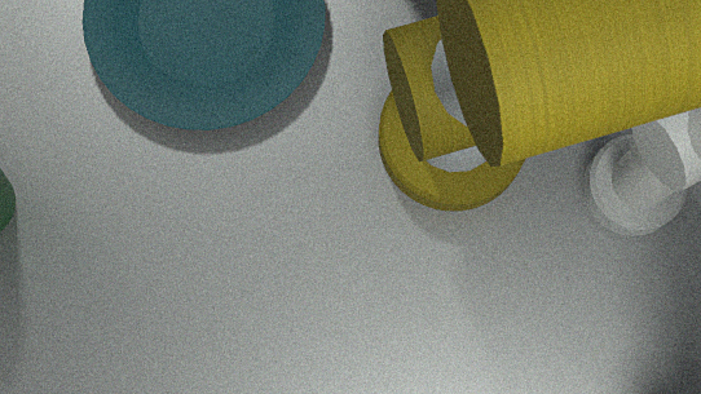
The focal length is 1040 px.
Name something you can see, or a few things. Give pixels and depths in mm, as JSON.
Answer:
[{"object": "plate", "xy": [203, 17], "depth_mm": 906}]

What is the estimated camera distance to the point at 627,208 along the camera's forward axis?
0.837 metres

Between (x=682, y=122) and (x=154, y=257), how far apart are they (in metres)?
0.435

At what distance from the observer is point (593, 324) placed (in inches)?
33.52

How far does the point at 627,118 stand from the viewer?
46.7 cm

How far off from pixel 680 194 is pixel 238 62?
15.19 inches

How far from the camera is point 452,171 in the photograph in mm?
841

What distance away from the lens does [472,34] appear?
0.452 metres

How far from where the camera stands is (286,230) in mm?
869

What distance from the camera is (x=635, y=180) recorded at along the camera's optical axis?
0.785m

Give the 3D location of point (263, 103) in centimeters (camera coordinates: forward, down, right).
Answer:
(87.6, -7.8, -7.3)

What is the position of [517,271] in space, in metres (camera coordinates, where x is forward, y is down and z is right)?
(0.861, 0.062, 0.139)

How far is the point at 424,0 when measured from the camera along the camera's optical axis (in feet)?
2.999
